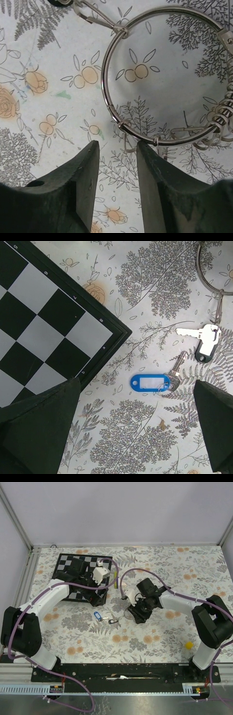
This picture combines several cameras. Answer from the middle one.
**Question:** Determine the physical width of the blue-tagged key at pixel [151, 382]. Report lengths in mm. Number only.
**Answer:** 23

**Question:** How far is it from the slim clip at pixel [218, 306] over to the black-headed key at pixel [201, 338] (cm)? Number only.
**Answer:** 4.2

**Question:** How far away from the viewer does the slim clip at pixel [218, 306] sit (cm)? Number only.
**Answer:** 24.9

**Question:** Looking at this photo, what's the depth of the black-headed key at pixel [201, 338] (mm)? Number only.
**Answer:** 255

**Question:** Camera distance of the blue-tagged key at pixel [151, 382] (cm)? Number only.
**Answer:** 25.8

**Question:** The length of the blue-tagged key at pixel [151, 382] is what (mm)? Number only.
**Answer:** 49

